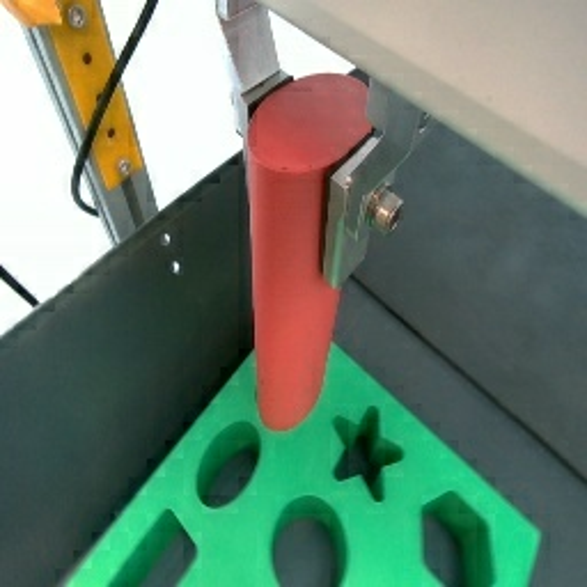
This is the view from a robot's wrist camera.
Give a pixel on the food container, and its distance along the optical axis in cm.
This image doesn't seem to have a food container in it.
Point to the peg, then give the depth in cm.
(294, 278), 14.5 centimeters
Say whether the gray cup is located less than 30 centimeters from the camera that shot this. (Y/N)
This image doesn't seem to have a gray cup in it.
